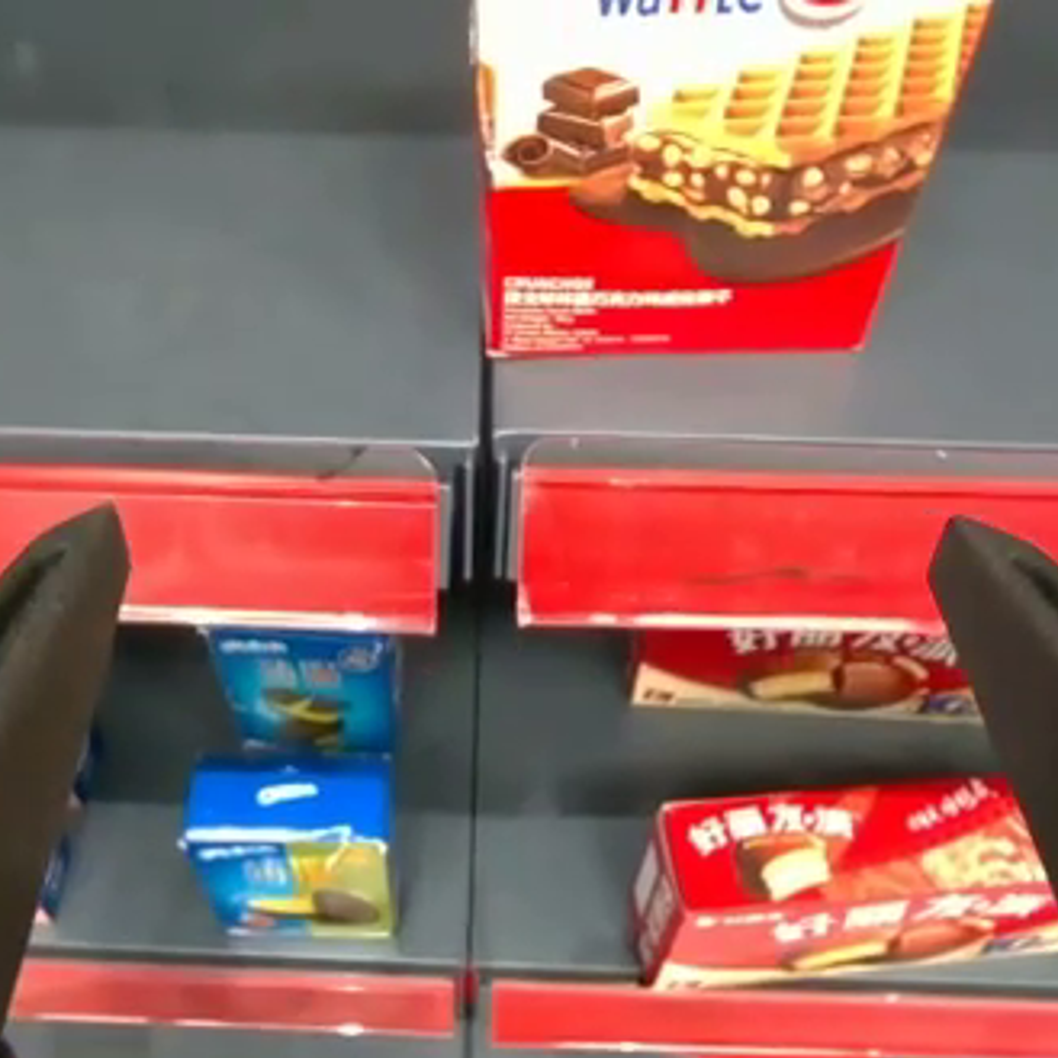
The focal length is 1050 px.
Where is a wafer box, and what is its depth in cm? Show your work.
Location: (712, 130)
Endpoints: (487, 178), (924, 178)
Span in pixels = 924 - 487 = 437 px
True span ≈ 9.5 cm
Depth = focal length * true span / span in pixels = 1050 * 9.5 / 437 = 22.8 cm
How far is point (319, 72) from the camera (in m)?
0.356
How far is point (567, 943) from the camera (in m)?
0.583
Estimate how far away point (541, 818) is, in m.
0.627
